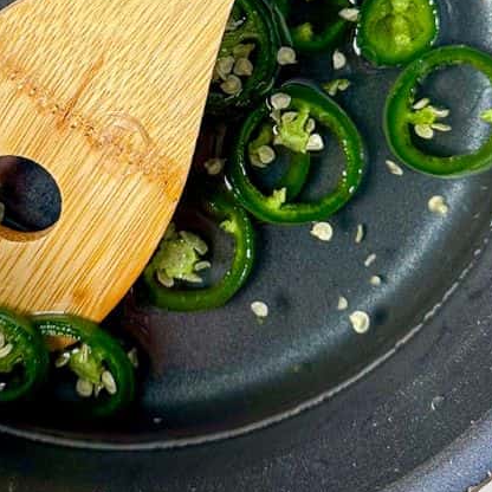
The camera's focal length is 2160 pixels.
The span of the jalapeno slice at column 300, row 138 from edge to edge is 2.4 centimeters.
